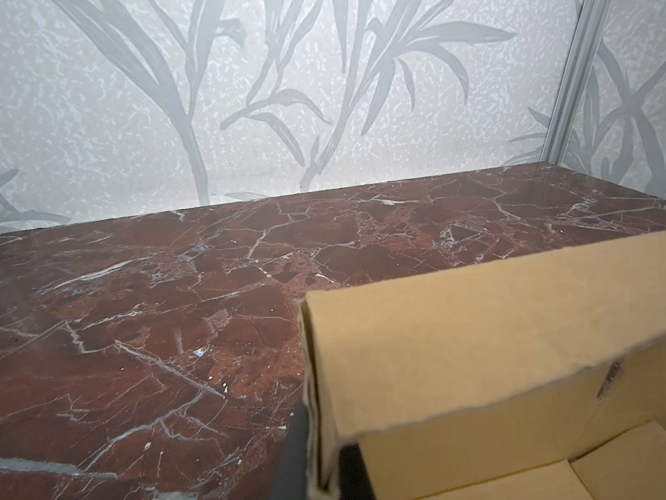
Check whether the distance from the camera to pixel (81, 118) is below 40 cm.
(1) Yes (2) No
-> 2
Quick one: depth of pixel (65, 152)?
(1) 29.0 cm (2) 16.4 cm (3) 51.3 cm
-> 3
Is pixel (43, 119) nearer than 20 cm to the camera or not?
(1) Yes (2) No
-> 2
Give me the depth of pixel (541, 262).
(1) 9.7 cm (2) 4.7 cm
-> 1
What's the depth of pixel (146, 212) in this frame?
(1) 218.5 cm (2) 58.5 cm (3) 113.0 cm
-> 2
